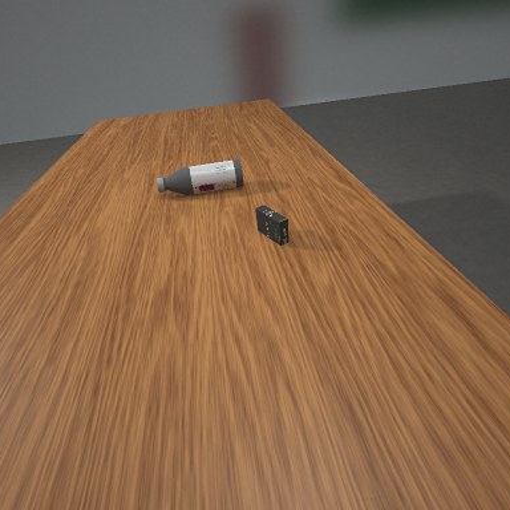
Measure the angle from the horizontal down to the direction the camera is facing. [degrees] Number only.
34

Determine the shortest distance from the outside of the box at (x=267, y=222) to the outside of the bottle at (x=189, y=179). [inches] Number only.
6.7

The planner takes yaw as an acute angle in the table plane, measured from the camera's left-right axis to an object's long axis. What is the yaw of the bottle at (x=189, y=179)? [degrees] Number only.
10

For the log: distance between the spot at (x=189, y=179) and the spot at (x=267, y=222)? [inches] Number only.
9.4

